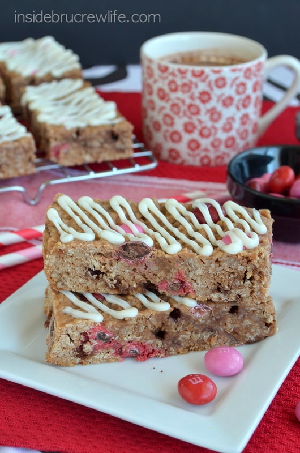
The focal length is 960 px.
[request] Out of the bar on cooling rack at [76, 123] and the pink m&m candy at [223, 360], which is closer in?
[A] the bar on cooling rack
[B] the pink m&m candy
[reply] B
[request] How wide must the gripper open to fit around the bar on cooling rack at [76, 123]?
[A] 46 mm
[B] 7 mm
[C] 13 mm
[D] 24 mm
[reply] A
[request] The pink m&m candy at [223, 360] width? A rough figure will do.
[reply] 15 mm
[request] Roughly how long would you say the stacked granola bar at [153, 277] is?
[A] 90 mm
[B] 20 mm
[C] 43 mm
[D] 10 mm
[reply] A
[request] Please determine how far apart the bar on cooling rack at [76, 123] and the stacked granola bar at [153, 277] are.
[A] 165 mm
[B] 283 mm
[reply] A
